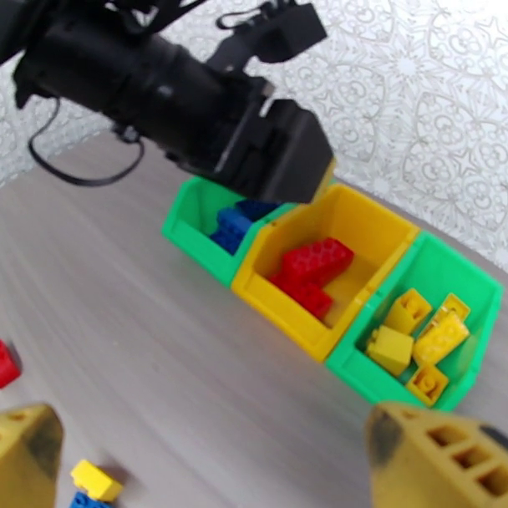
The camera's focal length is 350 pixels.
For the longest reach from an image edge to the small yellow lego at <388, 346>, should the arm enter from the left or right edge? Left
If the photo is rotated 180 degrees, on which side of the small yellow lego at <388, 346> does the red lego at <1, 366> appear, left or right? Right
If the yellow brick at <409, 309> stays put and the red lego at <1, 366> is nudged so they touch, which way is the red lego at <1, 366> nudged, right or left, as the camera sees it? Right
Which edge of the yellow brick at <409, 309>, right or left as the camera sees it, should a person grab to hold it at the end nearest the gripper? Left
